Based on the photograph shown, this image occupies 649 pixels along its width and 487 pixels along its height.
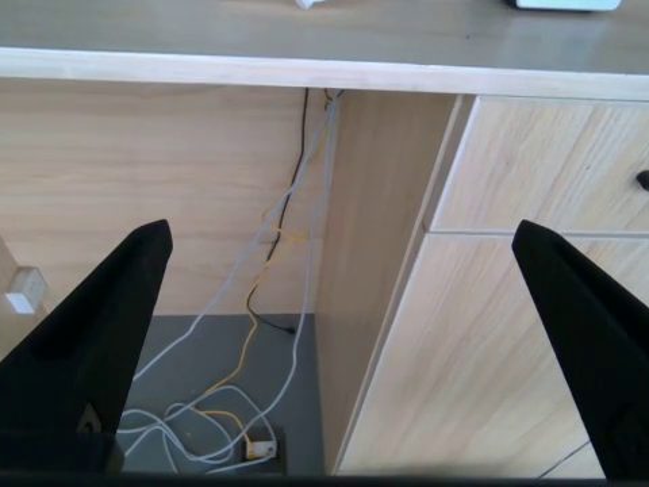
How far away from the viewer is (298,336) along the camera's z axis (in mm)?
1184

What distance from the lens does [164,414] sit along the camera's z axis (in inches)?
40.80

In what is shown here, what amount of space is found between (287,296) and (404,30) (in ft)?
3.088

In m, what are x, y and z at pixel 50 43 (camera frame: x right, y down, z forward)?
(-0.166, -0.120, 0.264)

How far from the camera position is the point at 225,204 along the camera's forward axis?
954 mm

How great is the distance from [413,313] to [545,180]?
7.36 inches

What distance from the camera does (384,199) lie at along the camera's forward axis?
50.7 centimetres

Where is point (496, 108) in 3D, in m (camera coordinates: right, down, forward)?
(0.121, -0.094, 0.318)

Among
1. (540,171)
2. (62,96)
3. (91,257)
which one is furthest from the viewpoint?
(91,257)

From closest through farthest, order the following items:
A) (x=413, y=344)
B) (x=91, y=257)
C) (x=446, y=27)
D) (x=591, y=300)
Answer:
(x=591, y=300) < (x=446, y=27) < (x=413, y=344) < (x=91, y=257)

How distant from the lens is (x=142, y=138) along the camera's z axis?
2.718ft

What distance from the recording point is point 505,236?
0.421m

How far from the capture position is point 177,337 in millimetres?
1158

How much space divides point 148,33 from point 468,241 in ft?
1.015

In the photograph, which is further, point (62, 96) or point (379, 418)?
point (62, 96)

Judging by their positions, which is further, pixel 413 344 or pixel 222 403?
pixel 222 403

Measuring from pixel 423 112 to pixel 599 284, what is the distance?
31.0cm

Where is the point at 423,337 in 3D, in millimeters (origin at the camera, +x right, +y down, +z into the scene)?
(114, 110, 512)

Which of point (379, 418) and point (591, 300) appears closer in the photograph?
point (591, 300)

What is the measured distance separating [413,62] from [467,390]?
0.477 m

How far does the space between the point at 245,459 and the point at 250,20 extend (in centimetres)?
95.7

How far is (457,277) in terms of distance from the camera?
447 millimetres

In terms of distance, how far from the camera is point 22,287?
1008mm
